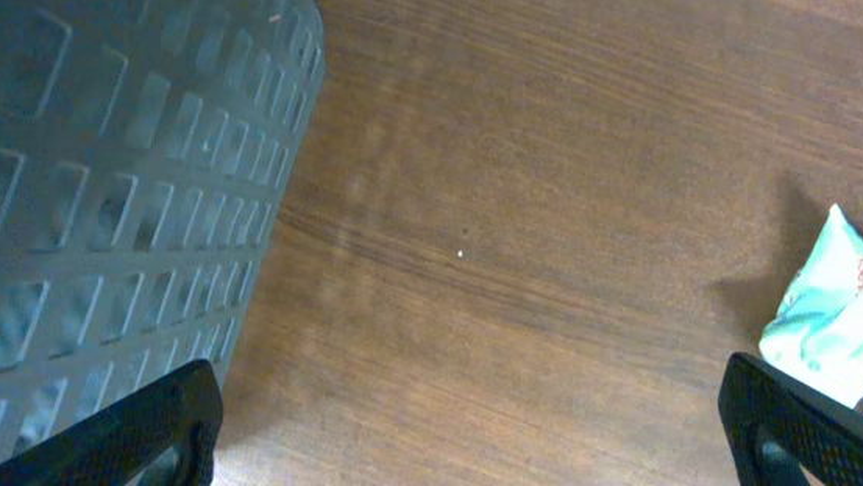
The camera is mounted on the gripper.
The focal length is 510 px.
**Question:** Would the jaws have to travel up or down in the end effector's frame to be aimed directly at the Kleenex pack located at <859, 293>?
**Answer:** You'd move down.

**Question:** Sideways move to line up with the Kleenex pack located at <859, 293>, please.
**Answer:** My estimate is 23.2 centimeters right.

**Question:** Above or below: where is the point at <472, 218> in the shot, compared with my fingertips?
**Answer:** The point at <472, 218> appears above the fingertips in the shot.

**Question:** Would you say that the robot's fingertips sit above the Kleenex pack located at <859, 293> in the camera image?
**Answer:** No.

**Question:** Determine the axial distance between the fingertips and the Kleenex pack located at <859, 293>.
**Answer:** About 17.9 centimeters along the axis.

